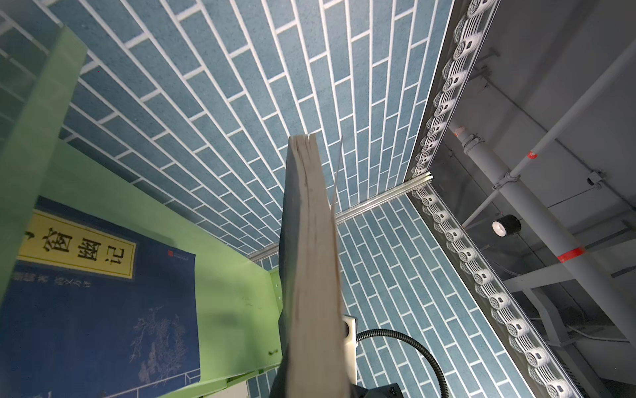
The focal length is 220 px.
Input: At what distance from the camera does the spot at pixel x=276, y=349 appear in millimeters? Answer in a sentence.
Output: It's about 450 mm away.
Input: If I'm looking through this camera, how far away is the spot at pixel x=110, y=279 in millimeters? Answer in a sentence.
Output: The spot at pixel x=110, y=279 sits about 176 mm away.
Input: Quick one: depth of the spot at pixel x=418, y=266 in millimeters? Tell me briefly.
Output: 832 mm from the camera.
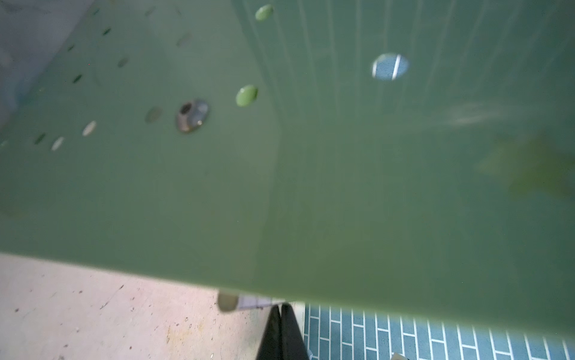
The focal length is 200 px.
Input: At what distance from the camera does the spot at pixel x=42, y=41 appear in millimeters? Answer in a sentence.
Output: It's about 109 mm away.
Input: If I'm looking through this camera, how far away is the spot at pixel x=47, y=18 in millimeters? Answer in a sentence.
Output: The spot at pixel x=47, y=18 sits about 112 mm away.
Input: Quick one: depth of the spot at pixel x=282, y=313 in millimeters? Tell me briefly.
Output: 85 mm from the camera.
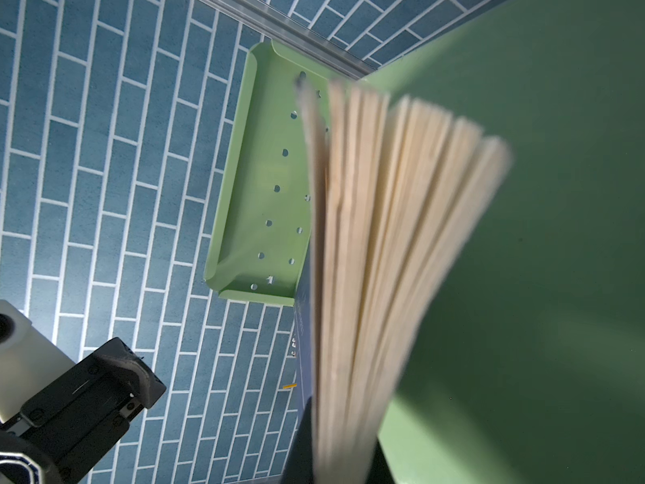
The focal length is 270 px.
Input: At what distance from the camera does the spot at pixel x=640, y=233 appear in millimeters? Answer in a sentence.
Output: It's about 60 mm away.
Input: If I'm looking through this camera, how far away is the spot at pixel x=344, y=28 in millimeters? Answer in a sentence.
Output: The spot at pixel x=344, y=28 sits about 511 mm away.
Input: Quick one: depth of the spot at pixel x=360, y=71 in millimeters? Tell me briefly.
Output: 605 mm from the camera.
